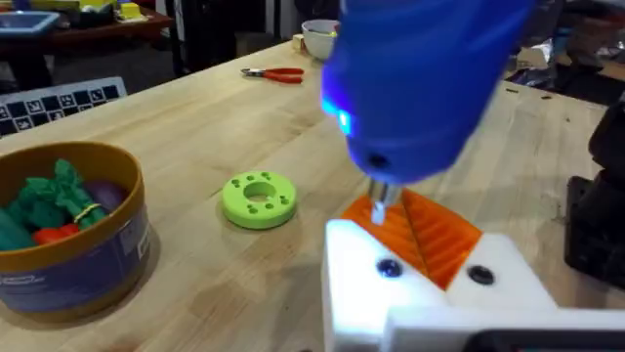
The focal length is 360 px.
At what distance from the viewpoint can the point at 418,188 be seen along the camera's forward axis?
478 millimetres

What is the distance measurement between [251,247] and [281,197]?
2.83 inches

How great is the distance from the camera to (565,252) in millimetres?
398

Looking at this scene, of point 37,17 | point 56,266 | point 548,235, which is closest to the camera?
point 56,266

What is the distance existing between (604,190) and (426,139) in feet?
1.358

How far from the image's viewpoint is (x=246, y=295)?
32.6 centimetres

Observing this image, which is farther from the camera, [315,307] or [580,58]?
[580,58]

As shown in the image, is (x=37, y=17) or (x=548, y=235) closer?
(x=548, y=235)

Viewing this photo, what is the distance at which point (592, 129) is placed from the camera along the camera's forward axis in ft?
2.206

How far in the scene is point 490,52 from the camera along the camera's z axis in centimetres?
7.6

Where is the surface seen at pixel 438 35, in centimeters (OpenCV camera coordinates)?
(2.6, -2.9, 7.3)

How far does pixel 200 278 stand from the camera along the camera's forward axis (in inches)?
13.26

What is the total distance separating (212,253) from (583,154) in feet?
2.000

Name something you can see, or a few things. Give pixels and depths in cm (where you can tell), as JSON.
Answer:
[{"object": "bucket", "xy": [68, 255], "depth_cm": 24.4}, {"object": "white bowl", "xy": [319, 36], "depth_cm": 80.3}, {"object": "white block", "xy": [410, 284]}]

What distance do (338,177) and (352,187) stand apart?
0.025 m

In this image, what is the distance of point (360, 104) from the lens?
0.087m

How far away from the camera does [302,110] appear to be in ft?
2.105

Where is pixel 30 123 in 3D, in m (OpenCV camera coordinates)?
(-1.024, -0.205, 1.305)
